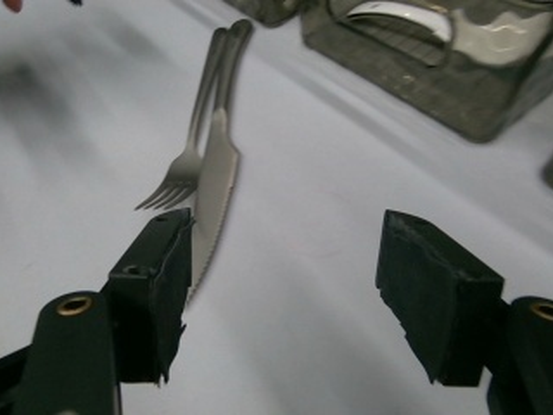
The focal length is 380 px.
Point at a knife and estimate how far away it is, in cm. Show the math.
Location: (216, 178)
Opposite edges: (204, 157), (237, 163)
Apparent size = sqrt((237 - 204)^2 + (163 - 157)^2) = 34 px
Physical size: about 2.1 cm
Distance from the camera = focal length * physical size / apparent size = 380 * 2.1 / 34 = 23.5 cm
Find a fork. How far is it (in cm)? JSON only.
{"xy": [178, 185], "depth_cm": 22.0}
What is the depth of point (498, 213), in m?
0.18
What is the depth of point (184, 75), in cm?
27.9
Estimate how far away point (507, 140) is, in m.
0.20
